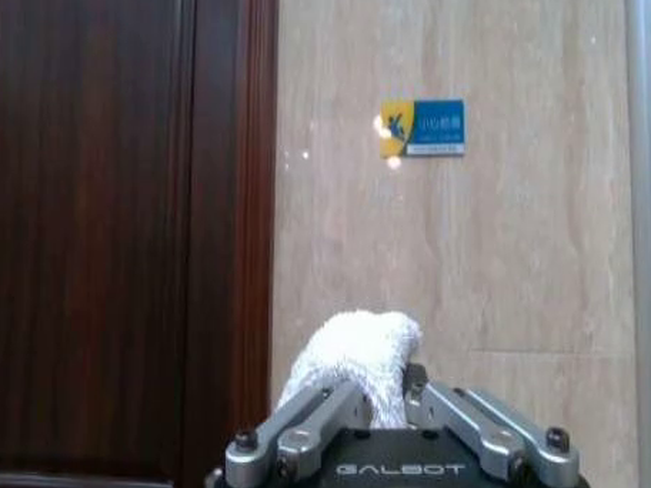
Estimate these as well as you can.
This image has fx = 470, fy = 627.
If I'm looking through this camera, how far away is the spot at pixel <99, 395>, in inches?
approximately 33.6 in

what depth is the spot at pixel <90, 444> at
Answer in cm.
approximately 85.2 cm

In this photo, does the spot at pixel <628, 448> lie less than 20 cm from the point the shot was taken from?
no

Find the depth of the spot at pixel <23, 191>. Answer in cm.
approximately 89.9 cm

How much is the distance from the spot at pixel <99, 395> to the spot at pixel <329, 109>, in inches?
approximately 21.8 in

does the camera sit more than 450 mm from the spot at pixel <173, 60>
yes

